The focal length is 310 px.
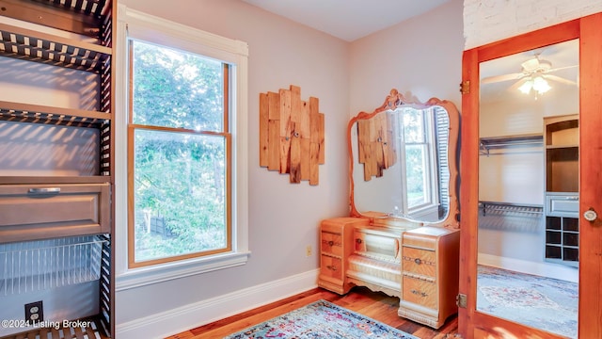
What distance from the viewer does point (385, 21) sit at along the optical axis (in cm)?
307

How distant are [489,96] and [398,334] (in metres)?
1.77

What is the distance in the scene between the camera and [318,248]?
327cm

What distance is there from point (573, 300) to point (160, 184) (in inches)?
106

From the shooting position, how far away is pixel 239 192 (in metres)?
2.64

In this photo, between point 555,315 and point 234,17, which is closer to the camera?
point 555,315

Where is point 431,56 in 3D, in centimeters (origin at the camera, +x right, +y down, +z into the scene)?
(119, -104, 288)

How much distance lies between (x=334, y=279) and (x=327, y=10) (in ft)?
8.28

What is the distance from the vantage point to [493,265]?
211 cm

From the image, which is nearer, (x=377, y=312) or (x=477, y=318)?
(x=477, y=318)

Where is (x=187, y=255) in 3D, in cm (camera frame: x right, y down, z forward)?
(-86, 66, 239)

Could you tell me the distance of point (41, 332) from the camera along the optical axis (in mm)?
1626

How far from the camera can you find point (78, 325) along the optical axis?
170 cm

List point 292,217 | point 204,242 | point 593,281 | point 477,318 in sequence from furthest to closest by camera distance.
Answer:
point 292,217, point 204,242, point 477,318, point 593,281

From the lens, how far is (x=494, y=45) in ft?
6.81

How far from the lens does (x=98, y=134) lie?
1.94 m

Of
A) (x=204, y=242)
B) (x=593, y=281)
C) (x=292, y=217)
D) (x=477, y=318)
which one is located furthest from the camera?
(x=292, y=217)

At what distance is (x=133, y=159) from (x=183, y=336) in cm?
131

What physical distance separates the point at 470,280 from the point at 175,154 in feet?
7.54

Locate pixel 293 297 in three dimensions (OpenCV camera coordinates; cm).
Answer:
(-8, 121, 297)

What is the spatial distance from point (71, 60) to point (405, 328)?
2.83 m

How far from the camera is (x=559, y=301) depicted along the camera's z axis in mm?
1840

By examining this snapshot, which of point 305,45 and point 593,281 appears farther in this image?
point 305,45
